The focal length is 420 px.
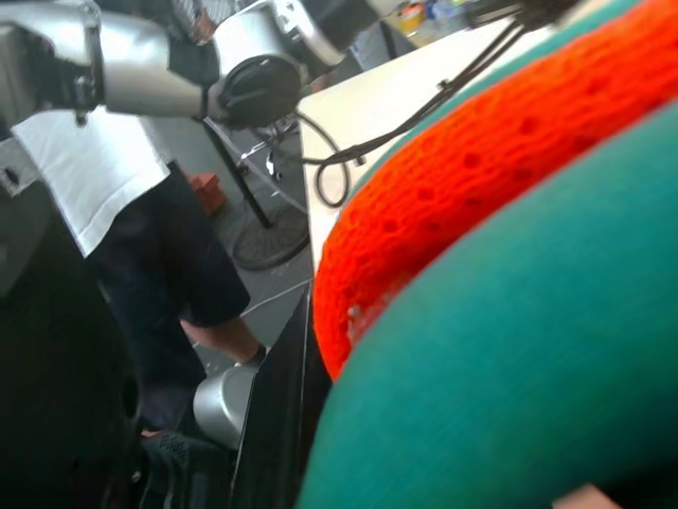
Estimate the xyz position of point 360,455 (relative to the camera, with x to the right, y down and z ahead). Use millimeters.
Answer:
(4, 27, 55)

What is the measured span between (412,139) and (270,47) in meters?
0.256

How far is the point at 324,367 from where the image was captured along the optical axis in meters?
0.068

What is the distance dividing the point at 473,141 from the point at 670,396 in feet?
0.125

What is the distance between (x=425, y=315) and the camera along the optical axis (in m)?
0.055

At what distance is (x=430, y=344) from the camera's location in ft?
0.174

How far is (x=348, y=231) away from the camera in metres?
0.066

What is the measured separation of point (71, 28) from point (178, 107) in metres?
0.074

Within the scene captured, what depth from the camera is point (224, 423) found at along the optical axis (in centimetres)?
39.9

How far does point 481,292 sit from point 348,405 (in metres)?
0.025

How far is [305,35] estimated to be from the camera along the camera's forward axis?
0.929 feet

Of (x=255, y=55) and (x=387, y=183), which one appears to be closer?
(x=387, y=183)

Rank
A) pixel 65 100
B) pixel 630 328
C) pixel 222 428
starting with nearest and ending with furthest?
pixel 630 328 → pixel 65 100 → pixel 222 428

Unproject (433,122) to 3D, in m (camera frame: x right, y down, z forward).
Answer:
(0.015, -0.020, 0.062)

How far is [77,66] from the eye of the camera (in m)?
0.255

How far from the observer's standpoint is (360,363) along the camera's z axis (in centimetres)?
6.0

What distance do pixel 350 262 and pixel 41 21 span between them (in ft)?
0.928

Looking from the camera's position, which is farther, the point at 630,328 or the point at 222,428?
the point at 222,428

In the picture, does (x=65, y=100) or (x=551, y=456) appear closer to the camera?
(x=551, y=456)

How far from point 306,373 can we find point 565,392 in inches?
1.44

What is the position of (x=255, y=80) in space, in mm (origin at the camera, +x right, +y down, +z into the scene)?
(-53, -120, 287)

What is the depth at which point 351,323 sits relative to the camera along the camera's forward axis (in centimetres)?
6.7

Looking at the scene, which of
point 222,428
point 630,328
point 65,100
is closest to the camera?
point 630,328
